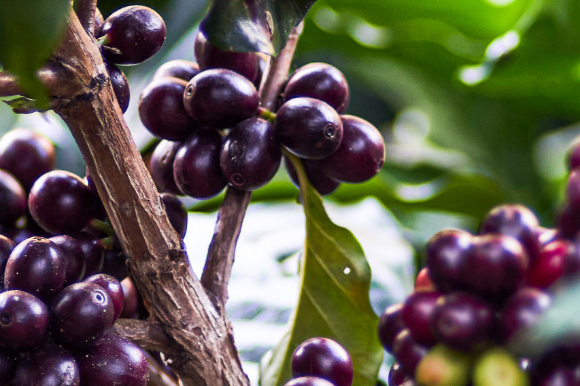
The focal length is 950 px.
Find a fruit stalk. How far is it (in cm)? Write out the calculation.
Pixel: (241, 198)
Opposite edges: (217, 308), (302, 22)
Apparent span = √((302 - 217)² + (308 - 22)²) = 298 px
Actual span ≈ 7.0 cm
Distance from the camera = focal length · actual span / apparent span = 950 · 7.0 / 298 = 22.3 cm
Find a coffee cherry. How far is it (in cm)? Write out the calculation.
Pixel: (220, 98)
Opposite edges: (183, 96), (258, 100)
Apparent span = √((258 - 183)² + (100 - 96)²) = 75 px
Actual span ≈ 1.6 cm
Distance from the camera = focal length · actual span / apparent span = 950 · 1.6 / 75 = 20.3 cm
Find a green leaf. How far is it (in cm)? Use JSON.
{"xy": [327, 302], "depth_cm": 24.0}
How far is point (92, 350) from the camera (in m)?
0.189
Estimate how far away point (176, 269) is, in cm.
20.7
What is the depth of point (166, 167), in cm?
22.8
